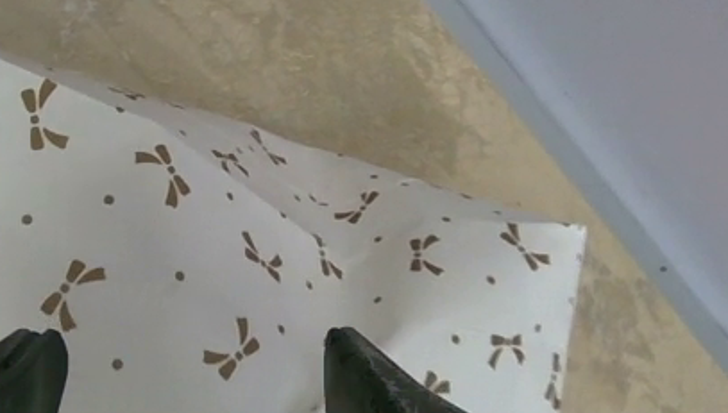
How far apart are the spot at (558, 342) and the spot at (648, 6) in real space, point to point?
about 15.0 centimetres

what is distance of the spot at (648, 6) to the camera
about 33.0 centimetres

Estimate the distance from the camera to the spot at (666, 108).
about 36.9 centimetres

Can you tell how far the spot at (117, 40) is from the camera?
about 27.0 centimetres

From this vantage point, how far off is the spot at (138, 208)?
about 19.1 centimetres

